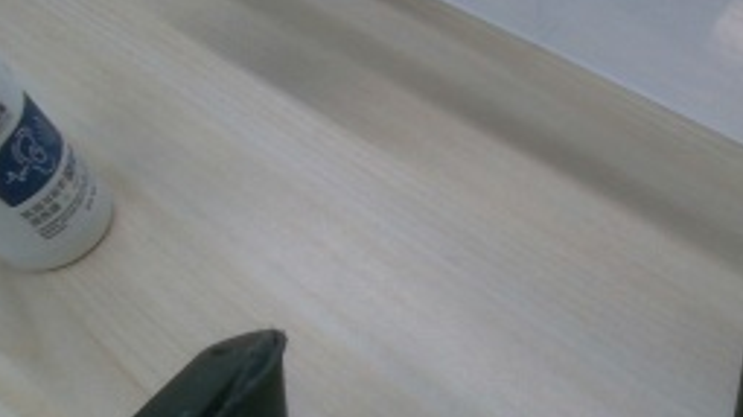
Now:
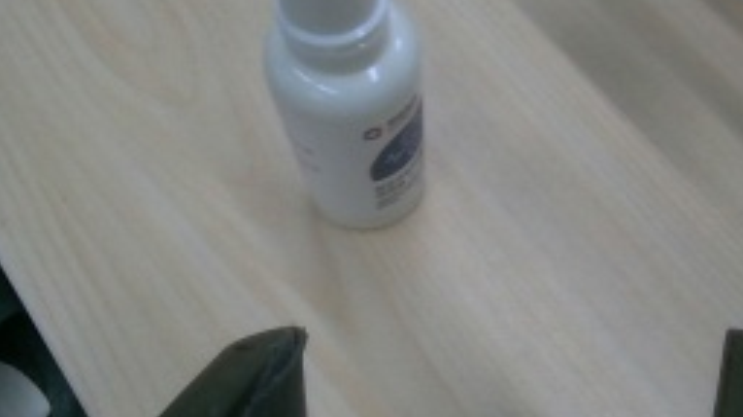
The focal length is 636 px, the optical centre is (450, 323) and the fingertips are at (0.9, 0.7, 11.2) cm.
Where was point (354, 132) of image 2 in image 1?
out of view
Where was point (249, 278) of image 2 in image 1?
out of view
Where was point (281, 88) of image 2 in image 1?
out of view
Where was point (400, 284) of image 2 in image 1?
[102, 316]
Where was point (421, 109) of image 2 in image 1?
[44, 126]
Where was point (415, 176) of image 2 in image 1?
[75, 199]
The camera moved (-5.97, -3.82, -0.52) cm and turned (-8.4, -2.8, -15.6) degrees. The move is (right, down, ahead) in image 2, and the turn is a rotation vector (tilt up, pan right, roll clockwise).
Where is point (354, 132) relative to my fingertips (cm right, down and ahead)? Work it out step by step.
Match in image 1: out of view, so can't triangulate
Depth ~ 12.3 cm
Right of the camera = (x - centre x) * depth / focal length = (354 - 450) * 12.3 / 636 = -1.9 cm
Down from the camera = (y - centre y) * depth / focal length = (132 - 323) * 12.3 / 636 = -3.7 cm
From the fingertips = (right, down, depth) - fingertips = (-1.9, -3.7, 12.3) - (0.9, 0.7, 11.2) = (-2.8, -4.4, 1.1) cm
Between the fingers? no
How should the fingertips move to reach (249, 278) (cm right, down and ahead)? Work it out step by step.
Match in image 1: out of view, so can't triangulate
Depth ~ 16.1 cm
Right of the camera = (x - centre x) * depth / focal length = (249 - 450) * 16.1 / 636 = -5.1 cm
Down from the camera = (y - centre y) * depth / focal length = (278 - 323) * 16.1 / 636 = -1.1 cm
From the fingertips = (right, down, depth) - fingertips = (-5.1, -1.1, 16.1) - (0.9, 0.7, 11.2) = (-6.0, -1.8, 4.9) cm
Between the fingers? no
